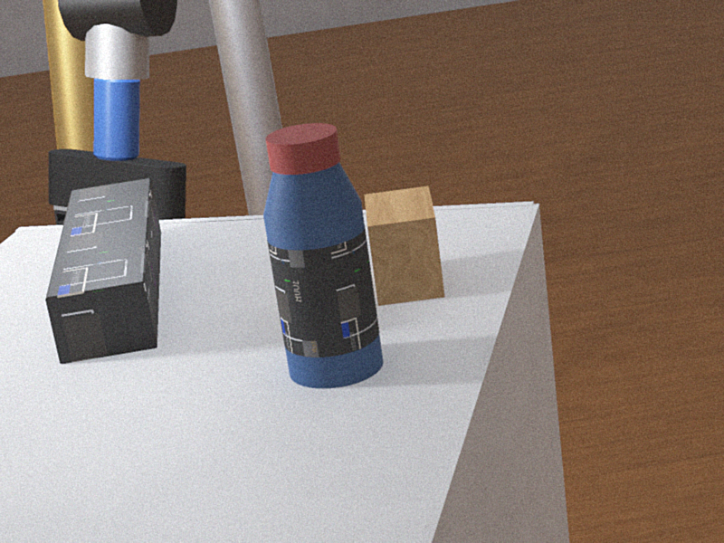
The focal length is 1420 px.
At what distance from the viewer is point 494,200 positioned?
2571 millimetres

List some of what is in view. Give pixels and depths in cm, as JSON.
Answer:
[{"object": "block", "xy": [404, 245], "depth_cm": 67.9}]

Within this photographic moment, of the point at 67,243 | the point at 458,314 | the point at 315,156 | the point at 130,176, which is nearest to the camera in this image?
the point at 315,156

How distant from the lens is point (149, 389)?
0.634m

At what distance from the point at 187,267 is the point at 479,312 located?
0.188 meters

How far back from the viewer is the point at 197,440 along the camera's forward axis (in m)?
0.582

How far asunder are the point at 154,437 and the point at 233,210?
2142mm

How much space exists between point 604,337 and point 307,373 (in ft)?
4.607

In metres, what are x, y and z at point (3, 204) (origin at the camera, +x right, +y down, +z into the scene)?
(-0.749, -0.141, 2.959)

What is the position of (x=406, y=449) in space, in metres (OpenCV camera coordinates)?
(0.017, 0.069, 0.551)

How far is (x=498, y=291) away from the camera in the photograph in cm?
68.7

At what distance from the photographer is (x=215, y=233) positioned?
0.823 meters

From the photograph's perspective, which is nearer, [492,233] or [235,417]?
[235,417]

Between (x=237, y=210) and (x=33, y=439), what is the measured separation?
212.1 centimetres

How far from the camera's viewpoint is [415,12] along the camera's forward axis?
13.929ft

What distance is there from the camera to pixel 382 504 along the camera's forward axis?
1.689 feet

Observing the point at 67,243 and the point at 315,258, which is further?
the point at 67,243

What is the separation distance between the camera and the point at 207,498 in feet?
1.758
